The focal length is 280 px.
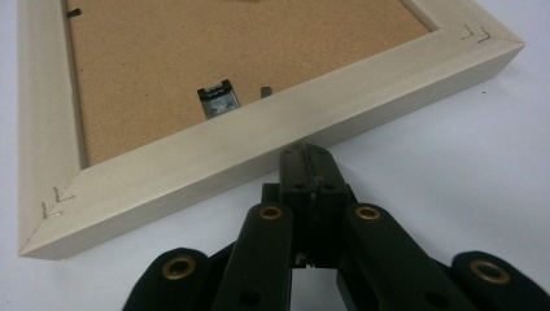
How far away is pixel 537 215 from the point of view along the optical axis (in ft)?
0.333

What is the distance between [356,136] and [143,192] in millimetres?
86

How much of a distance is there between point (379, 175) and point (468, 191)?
0.110 ft

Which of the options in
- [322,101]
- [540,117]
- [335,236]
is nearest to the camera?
[335,236]

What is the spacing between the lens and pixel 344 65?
0.419ft

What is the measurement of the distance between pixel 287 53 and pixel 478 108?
0.295 feet

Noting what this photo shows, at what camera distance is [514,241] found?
0.098 metres

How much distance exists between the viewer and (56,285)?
0.104 meters

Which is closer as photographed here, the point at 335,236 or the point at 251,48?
the point at 335,236

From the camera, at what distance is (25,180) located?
0.365ft

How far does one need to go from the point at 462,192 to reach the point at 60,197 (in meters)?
0.144

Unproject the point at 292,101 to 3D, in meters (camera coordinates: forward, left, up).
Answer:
(0.100, -0.006, 0.019)

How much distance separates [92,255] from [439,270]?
0.117 meters

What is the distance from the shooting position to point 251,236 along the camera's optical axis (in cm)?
6.2

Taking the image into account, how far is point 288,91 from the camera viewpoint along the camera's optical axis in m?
0.103

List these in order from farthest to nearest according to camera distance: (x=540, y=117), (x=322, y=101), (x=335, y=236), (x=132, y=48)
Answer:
(x=132, y=48) > (x=540, y=117) > (x=322, y=101) > (x=335, y=236)

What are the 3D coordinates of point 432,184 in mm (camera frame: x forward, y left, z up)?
(109, -62, -12)

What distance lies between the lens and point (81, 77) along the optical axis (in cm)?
15.2

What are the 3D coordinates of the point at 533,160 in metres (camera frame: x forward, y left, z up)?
(0.111, -0.102, -0.002)

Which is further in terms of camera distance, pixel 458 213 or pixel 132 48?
pixel 132 48

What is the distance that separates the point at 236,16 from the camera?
166 mm

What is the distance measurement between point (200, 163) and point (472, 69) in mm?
116

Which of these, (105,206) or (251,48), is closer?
(105,206)
